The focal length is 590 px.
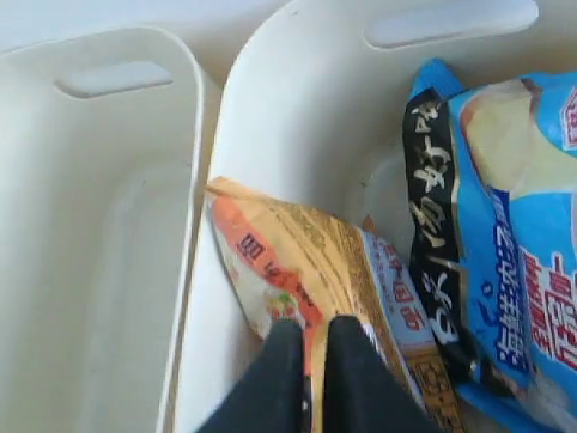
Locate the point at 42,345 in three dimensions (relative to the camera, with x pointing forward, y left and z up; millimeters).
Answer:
(383, 154, -81)

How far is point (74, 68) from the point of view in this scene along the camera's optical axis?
0.33 meters

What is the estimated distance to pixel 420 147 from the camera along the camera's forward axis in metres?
0.27

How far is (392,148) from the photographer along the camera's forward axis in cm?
34.1

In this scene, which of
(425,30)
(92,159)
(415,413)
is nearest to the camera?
(415,413)

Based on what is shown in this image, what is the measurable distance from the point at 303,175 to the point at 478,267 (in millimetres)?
101

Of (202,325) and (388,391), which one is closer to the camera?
(388,391)

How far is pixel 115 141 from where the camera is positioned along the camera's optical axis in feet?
1.27

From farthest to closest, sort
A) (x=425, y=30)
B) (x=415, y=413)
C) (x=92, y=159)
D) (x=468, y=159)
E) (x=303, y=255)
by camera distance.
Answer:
(x=92, y=159) > (x=425, y=30) > (x=468, y=159) > (x=303, y=255) > (x=415, y=413)

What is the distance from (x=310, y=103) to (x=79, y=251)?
21.2 centimetres

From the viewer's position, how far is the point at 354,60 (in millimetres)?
282

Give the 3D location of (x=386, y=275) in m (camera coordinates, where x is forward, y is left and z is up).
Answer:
(0.270, -0.045, -0.027)

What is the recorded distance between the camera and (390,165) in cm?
34.5

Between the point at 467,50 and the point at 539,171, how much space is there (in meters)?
0.08

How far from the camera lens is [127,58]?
1.022ft

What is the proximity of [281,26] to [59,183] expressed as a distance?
211mm

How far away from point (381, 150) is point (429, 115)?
0.08 metres

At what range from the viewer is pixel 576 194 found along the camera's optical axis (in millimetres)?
193

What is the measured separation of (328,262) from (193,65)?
0.354 feet

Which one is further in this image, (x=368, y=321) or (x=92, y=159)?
(x=92, y=159)

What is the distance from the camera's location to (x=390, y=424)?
7.9cm

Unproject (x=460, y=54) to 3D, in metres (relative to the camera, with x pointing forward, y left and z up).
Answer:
(0.265, -0.078, 0.074)

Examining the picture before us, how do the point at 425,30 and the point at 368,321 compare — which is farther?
the point at 425,30
